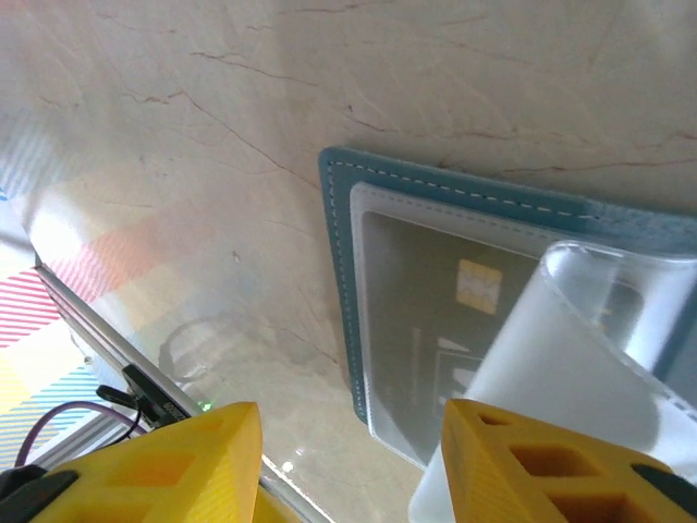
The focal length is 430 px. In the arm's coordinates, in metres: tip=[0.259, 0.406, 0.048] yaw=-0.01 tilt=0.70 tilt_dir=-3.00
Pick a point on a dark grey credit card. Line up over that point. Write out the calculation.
Dark grey credit card: pixel (457, 316)
Spot straight below the gripper: (416, 356)
Offset right in the image ≈ 0.010 m
Offset up in the image ≈ 0.018 m
Image right, in the arm's axes = (cos(yaw), sin(yaw)) = (cos(-0.01), sin(-0.01)) = (1.000, -0.010)
Image up, in the arm's axes = (-sin(yaw), cos(yaw)) = (0.010, 1.000)
Move = offset right × image right + offset up × image up = 0.010 × (1.000, -0.010) + 0.018 × (0.010, 1.000) = (0.010, 0.018) m
Goal = tip + move = (0.259, 0.406) + (0.010, 0.018) = (0.269, 0.424) m
Length of the move = √(0.010² + 0.018²) = 0.021 m
Lined up before moving (within 0.02 m)? 0.021 ≥ 0.02, so no
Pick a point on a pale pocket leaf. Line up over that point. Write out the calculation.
Pale pocket leaf: pixel (566, 349)
Spot straight below the gripper: (416, 356)
Offset right in the image ≈ 0.033 m
Offset up in the image ≈ 0.027 m
Image right, in the arm's axes = (cos(yaw), sin(yaw)) = (cos(-0.01), sin(-0.01)) = (1.000, -0.010)
Image up, in the arm's axes = (-sin(yaw), cos(yaw)) = (0.010, 1.000)
Move = offset right × image right + offset up × image up = 0.033 × (1.000, -0.010) + 0.027 × (0.010, 1.000) = (0.033, 0.027) m
Goal = tip + move = (0.259, 0.406) + (0.033, 0.027) = (0.292, 0.433) m
Length of the move = √(0.033² + 0.027²) = 0.043 m
Lined up before moving (within 0.02 m)? 0.043 ≥ 0.02, so no
